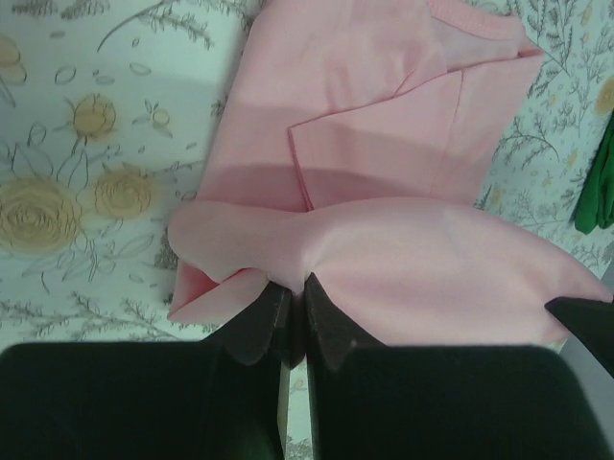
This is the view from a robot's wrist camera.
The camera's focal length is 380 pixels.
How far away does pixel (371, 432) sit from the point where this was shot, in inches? About 1.5 inches
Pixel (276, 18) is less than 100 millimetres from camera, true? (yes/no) No
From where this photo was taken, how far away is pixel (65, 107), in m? About 0.165 metres
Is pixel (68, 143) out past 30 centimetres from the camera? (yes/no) No
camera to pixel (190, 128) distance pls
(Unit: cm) About 19.5 centimetres
